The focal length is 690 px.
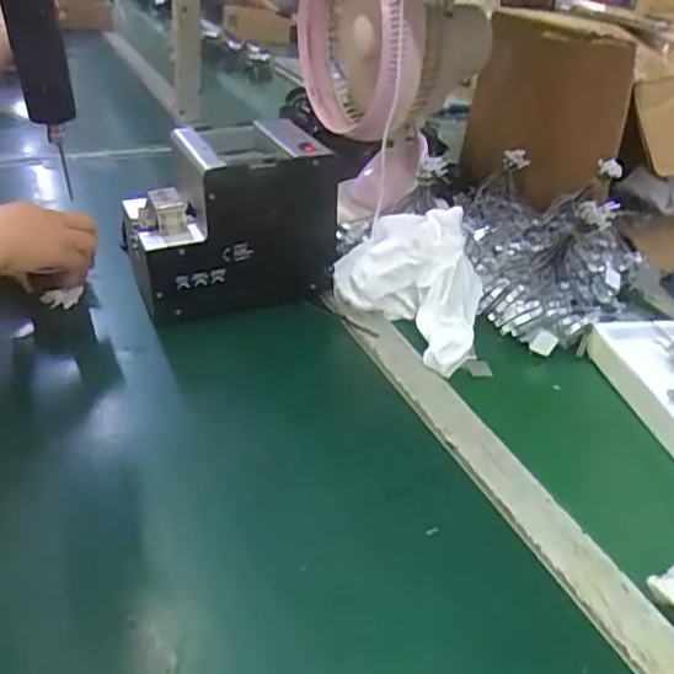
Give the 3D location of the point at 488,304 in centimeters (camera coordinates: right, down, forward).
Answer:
(15.4, -3.3, 70.0)

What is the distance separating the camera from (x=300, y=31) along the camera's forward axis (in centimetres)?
86.4

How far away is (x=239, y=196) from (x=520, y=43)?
1.897 feet

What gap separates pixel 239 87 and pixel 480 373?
129.3 cm

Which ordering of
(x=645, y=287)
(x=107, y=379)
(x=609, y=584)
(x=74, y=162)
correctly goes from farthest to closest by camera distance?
(x=74, y=162) > (x=645, y=287) > (x=107, y=379) > (x=609, y=584)

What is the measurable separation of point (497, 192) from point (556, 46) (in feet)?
0.633

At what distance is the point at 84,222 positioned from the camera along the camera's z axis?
0.591 m

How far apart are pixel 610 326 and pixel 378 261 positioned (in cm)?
23.1

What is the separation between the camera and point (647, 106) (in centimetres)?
85.2

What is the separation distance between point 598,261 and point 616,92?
21.4 centimetres

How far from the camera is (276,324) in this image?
64.9cm

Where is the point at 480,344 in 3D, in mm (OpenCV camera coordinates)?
(142, 8, 687)

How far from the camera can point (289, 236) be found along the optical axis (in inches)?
25.19

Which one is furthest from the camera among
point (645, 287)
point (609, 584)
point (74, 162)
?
point (74, 162)

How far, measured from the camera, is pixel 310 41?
88.3 cm

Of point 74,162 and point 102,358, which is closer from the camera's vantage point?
point 102,358

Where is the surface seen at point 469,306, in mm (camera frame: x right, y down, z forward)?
(124, -28, 649)

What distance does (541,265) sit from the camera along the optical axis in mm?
708

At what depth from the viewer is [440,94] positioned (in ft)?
2.643

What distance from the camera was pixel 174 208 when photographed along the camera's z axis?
63.2 cm

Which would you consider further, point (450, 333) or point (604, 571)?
point (450, 333)

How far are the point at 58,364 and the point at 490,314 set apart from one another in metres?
0.413

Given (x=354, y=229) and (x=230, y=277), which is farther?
(x=354, y=229)
